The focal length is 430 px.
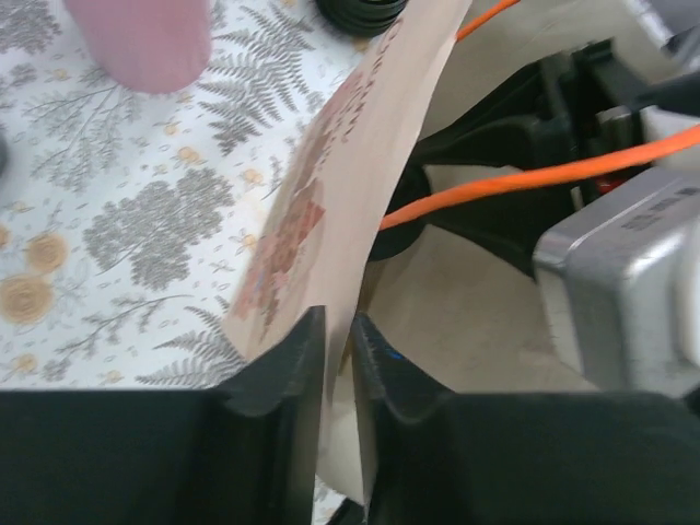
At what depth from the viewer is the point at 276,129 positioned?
40.8 centimetres

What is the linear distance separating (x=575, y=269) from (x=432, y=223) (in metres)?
0.146

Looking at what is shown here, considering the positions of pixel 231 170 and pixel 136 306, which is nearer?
pixel 136 306

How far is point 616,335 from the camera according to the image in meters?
0.089

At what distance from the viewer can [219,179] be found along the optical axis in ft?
1.285

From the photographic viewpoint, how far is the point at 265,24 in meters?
0.408

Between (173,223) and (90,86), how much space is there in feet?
0.442

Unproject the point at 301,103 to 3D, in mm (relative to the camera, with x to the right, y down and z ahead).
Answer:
(-39, -158, 415)

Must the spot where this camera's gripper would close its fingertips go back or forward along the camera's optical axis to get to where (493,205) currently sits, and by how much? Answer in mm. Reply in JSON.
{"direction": "forward", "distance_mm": 64}

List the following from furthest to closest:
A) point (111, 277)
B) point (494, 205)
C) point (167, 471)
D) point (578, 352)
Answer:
point (111, 277) → point (494, 205) → point (578, 352) → point (167, 471)

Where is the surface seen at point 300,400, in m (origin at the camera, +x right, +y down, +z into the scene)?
(-0.007, 0.023, 0.072)

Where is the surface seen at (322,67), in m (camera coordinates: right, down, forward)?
(-0.019, -0.197, 0.423)

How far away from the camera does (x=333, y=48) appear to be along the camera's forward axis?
1.400ft

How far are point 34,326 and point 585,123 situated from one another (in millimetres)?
405

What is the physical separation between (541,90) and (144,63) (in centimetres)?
29.6

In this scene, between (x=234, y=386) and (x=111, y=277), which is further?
(x=111, y=277)

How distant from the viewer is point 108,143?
0.367 metres

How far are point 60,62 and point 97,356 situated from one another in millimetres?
250

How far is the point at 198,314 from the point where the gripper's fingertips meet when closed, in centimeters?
26.6

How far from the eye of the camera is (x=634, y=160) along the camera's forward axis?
0.380 ft

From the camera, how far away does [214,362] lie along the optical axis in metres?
0.385

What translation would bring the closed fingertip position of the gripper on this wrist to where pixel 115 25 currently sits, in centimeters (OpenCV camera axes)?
(-15.0, -17.9, 13.4)

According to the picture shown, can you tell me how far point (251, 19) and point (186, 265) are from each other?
0.791ft

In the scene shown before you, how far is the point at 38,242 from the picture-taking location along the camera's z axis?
350 mm

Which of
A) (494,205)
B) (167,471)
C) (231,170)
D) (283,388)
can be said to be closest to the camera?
(167,471)

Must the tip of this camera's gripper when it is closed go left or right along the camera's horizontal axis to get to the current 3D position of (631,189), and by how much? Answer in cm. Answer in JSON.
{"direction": "right", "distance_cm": 7.7}

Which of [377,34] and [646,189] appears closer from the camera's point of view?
[646,189]
